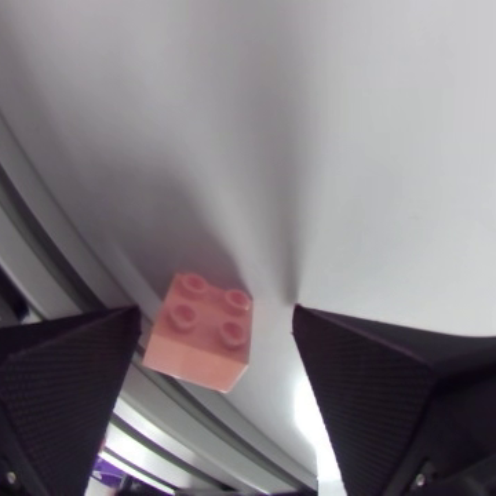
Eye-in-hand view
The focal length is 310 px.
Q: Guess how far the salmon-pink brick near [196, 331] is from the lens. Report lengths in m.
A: 0.093 m
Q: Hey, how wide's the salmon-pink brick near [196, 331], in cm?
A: 3.1 cm
